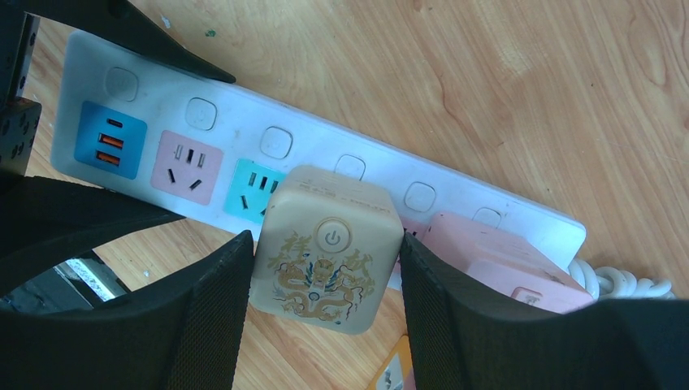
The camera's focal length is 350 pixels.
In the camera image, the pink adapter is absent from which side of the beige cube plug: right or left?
left
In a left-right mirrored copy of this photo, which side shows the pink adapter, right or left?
left
